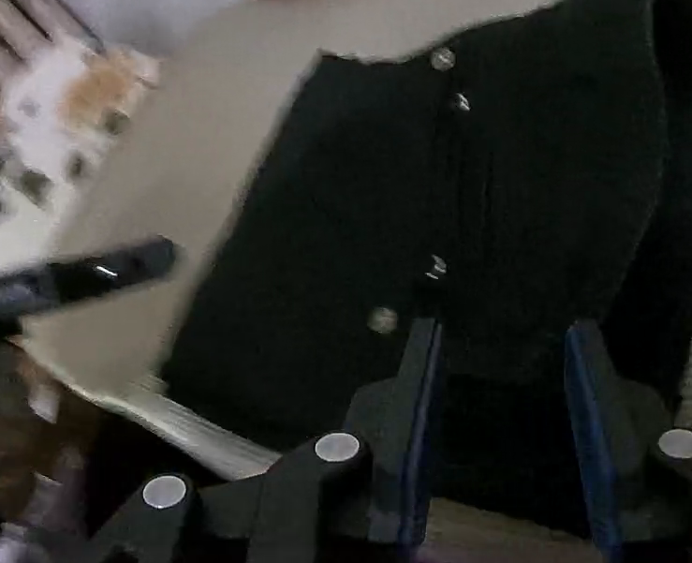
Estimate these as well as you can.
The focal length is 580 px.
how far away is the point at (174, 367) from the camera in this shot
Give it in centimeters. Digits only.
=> 29.6
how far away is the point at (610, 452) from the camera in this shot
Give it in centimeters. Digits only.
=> 7.7
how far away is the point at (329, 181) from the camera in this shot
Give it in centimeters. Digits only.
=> 25.9
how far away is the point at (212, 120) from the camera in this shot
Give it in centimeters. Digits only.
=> 56.5
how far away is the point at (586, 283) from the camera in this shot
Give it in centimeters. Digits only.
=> 14.4
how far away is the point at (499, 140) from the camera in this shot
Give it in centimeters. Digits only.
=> 18.5
